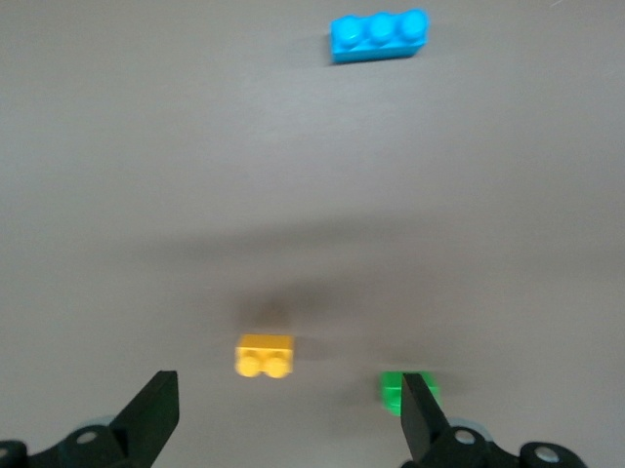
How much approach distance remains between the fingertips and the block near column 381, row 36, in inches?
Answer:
I'd say 8.9 in.
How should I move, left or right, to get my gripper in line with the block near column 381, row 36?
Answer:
Looks like right.
